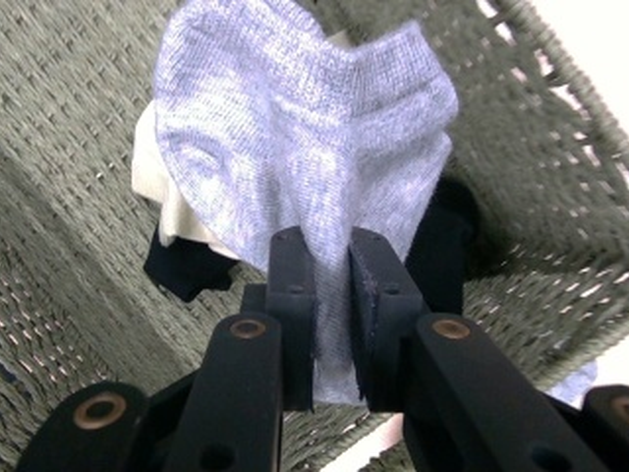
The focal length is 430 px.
distance from the grey sock at pixel (305,148) to the spot at pixel (616,113)? (Unit: mm)

262 mm

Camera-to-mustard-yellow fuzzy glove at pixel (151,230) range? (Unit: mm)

not in frame

Let me know the depth of the spot at pixel (553,205). (Unit: mm)

199 mm

